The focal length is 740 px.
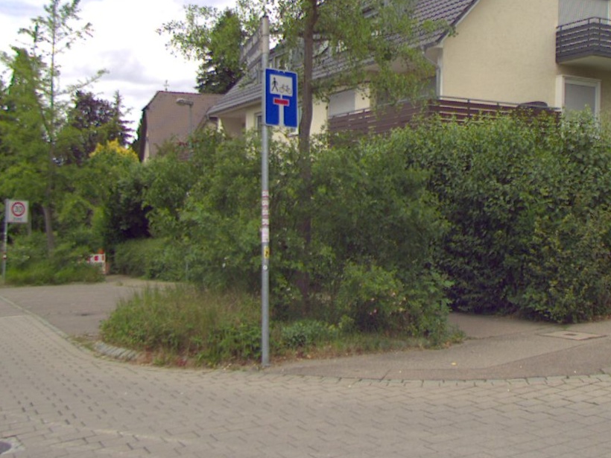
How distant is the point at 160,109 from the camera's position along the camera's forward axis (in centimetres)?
6194

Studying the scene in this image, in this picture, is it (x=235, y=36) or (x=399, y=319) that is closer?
(x=399, y=319)

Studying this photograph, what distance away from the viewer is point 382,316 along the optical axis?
9.24m

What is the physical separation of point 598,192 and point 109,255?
29.9 metres

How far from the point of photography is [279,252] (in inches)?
368

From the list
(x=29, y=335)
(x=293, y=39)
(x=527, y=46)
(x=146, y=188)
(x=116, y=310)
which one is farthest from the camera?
(x=527, y=46)

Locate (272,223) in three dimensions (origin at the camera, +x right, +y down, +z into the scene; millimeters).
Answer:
(-417, -79, 9326)

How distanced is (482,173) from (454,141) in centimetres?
166

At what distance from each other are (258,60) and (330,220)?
3102mm

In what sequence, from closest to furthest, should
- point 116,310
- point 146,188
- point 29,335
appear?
point 116,310 < point 146,188 < point 29,335

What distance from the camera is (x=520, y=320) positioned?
10.7m

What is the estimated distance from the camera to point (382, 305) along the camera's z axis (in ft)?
28.8

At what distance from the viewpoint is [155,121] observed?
61.2 m

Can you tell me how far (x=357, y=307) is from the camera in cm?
924

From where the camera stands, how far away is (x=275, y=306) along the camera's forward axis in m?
8.87

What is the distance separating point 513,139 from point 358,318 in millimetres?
4206

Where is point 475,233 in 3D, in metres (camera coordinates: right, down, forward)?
(2.76, 0.06, 11.92)

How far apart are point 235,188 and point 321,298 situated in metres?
2.05

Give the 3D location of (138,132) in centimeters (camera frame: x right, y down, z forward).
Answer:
(-1657, -923, 7385)

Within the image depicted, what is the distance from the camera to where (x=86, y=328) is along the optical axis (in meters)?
11.8

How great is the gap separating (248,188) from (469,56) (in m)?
14.0

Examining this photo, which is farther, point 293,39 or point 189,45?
point 189,45
